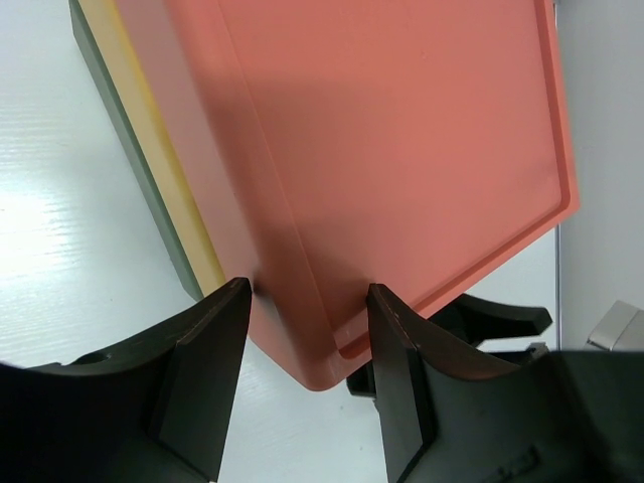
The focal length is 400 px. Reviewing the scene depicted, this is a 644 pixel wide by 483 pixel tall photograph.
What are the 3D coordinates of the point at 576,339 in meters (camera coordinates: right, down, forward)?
(0.454, 0.169, 0.698)

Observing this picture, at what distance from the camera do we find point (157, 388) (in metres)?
0.071

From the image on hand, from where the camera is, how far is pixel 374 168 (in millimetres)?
144

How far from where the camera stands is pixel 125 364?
69 millimetres

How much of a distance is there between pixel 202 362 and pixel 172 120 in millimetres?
92

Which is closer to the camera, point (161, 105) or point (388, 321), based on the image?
point (388, 321)

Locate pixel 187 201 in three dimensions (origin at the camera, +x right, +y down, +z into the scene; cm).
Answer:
(-6.2, -2.0, 18.3)

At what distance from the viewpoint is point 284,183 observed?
125mm

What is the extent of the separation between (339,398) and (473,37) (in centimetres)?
36.1

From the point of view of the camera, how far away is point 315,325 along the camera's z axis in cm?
13.3

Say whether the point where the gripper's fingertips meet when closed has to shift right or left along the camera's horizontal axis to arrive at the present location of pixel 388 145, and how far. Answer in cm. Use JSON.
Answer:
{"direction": "right", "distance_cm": 3.1}

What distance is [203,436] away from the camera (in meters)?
0.098

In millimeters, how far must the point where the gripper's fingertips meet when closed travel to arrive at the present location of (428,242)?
54

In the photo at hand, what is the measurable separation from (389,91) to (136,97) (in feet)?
0.375

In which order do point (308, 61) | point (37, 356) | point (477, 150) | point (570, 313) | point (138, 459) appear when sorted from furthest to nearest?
point (570, 313) > point (37, 356) > point (477, 150) > point (308, 61) > point (138, 459)

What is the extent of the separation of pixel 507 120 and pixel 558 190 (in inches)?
2.24

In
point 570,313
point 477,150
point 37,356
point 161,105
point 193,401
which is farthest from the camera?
point 570,313

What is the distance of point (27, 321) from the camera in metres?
0.273

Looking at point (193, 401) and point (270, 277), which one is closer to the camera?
point (193, 401)

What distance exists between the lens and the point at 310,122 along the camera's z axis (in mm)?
128

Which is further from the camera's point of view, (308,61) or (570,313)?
(570,313)

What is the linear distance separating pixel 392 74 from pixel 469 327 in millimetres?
177

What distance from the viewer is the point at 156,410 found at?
71 mm

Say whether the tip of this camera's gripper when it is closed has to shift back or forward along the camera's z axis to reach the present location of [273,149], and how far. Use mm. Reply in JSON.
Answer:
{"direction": "back", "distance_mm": 28}

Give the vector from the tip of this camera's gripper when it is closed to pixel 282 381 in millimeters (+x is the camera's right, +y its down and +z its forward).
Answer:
(-32, 115, 232)

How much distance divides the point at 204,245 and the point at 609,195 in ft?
2.180

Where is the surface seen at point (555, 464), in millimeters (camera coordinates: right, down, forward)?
(20, 19, 34)
